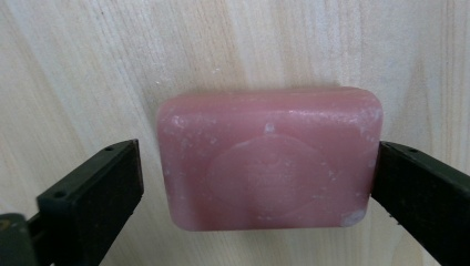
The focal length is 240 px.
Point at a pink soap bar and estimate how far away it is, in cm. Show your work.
Location: (268, 152)
Endpoints: (162, 162), (375, 156)
Apparent span = sqrt((375 - 162)^2 + (162 - 156)^2) = 213 px
Physical span ≈ 6.5 cm
Depth = focal length * physical span / apparent span = 240 * 6.5 / 213 = 7.3 cm
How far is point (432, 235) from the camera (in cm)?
6.6
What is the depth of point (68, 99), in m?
0.10
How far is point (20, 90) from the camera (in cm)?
10.4
